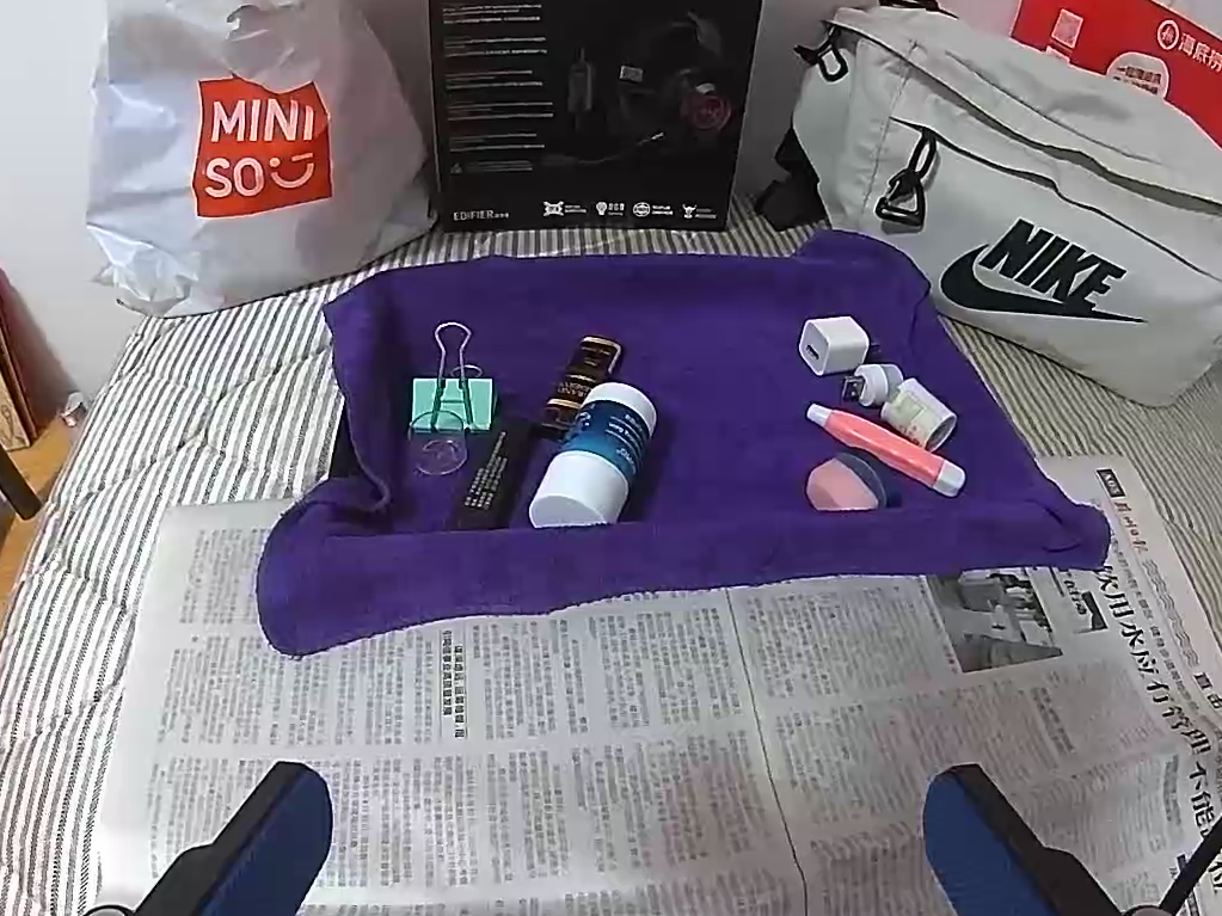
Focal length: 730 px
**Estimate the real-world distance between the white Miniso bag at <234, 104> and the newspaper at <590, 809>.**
40.8 cm

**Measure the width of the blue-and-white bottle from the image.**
3.5 cm

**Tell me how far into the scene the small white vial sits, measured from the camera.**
35.3 cm

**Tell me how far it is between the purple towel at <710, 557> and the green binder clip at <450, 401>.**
15.4 cm

